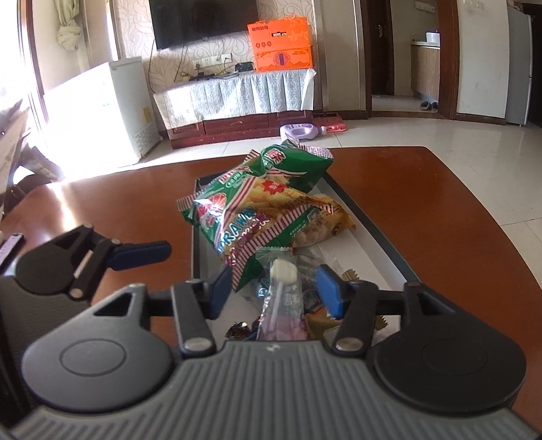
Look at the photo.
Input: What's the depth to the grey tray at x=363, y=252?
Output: 0.26 m.
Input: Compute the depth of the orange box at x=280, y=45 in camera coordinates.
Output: 1.46 m.
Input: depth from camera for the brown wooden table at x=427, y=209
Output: 0.30 m.
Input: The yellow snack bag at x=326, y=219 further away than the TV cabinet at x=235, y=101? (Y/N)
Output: N.
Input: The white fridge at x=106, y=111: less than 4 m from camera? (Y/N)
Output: Y.
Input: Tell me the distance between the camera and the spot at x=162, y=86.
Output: 2.03 m.
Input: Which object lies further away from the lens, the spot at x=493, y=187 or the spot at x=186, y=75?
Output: The spot at x=186, y=75.
